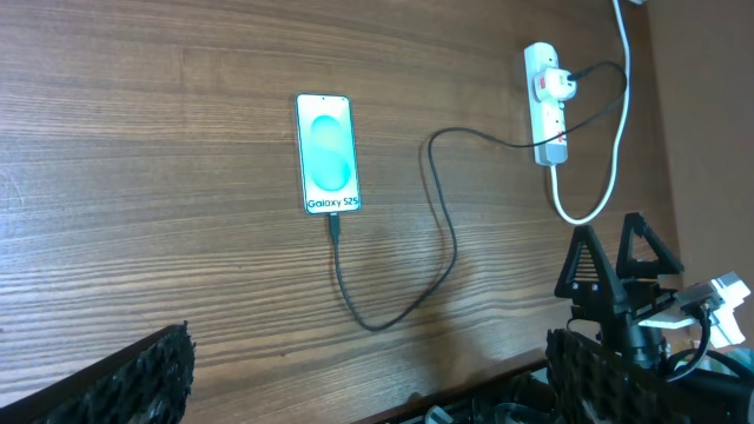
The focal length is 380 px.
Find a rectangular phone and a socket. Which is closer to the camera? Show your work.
Rectangular phone: pixel (323, 111), depth ~ 46.7 cm
Socket: pixel (540, 57), depth ~ 63.6 cm
Depths: 46.7 < 63.6
Closer to the camera: rectangular phone
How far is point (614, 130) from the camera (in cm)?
76.0
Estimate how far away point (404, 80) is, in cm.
53.6
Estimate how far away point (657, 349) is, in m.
0.39
